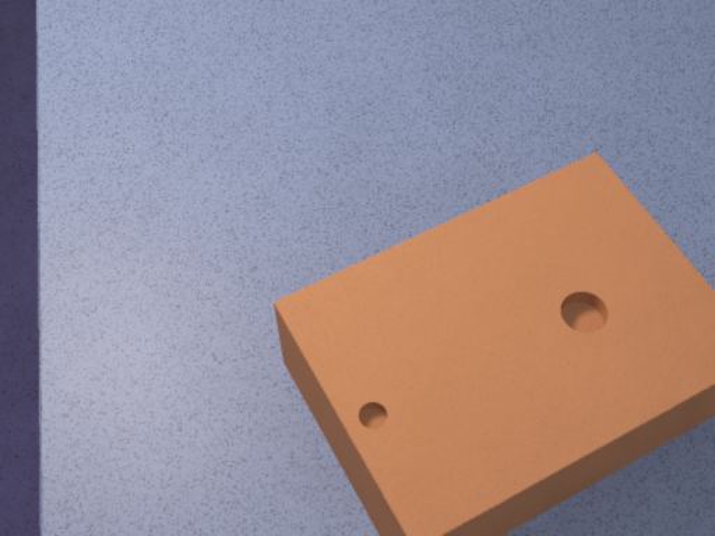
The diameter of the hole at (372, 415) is 15 mm.
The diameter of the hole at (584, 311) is 25 mm.
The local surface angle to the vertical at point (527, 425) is 90 deg.
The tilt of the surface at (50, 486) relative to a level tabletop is 0 deg.
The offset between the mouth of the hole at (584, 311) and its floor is 12 mm.
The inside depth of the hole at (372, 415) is 8 mm.
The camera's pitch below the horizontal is 59 deg.
